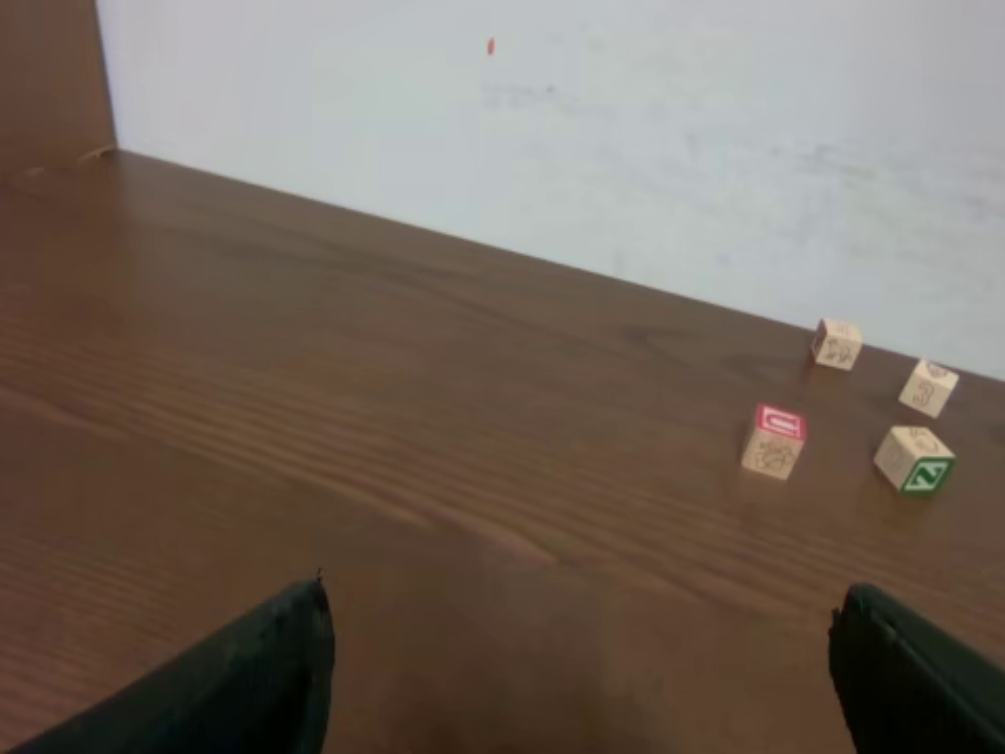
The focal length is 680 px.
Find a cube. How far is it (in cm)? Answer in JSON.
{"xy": [911, 459], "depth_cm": 42.0}
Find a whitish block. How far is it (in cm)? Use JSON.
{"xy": [930, 384], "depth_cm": 50.8}
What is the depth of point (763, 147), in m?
0.543
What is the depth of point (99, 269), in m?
0.469
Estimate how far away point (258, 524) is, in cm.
31.2
